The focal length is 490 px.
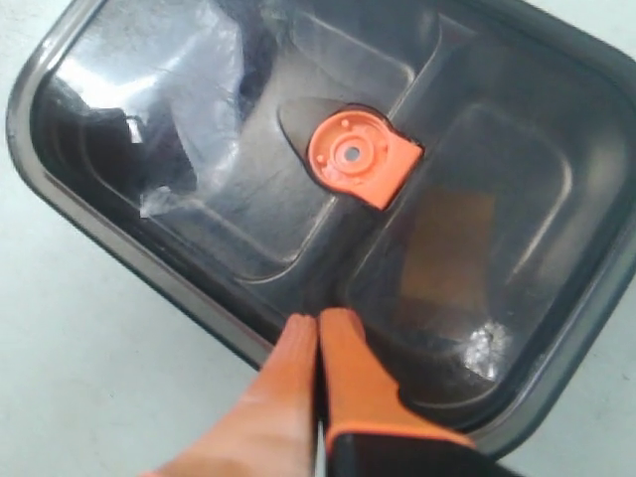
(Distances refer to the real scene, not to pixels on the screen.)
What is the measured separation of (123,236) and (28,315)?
119 millimetres

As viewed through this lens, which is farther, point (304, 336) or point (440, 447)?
point (304, 336)

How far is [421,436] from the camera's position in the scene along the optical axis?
68 millimetres

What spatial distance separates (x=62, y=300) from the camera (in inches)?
10.14

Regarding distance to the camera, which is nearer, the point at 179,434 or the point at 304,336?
the point at 304,336

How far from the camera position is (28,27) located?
0.29 m

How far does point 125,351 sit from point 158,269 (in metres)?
0.09

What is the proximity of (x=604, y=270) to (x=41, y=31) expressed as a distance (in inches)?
12.25

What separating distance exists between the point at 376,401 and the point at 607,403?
176 millimetres

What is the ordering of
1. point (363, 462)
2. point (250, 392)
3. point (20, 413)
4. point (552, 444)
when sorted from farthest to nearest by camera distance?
point (20, 413), point (552, 444), point (250, 392), point (363, 462)

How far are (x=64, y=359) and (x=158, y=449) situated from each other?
6.8 cm

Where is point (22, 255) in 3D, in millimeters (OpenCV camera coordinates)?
(-158, 21, 266)

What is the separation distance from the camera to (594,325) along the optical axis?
159 mm

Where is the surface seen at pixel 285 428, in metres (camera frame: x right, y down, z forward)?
(-0.004, 0.031, 0.071)

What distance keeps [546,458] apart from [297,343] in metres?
0.17

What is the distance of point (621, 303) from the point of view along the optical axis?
8.26 inches

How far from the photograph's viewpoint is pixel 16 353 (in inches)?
10.14

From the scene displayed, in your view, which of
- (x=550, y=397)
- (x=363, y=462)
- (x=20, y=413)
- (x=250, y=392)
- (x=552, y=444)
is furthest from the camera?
(x=20, y=413)

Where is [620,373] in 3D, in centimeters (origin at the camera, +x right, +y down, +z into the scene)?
(12.7, 6.5, 20.6)

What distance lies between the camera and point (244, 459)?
6.3cm

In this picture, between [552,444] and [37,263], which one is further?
[37,263]

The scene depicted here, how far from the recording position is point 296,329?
0.11m

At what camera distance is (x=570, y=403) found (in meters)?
0.21
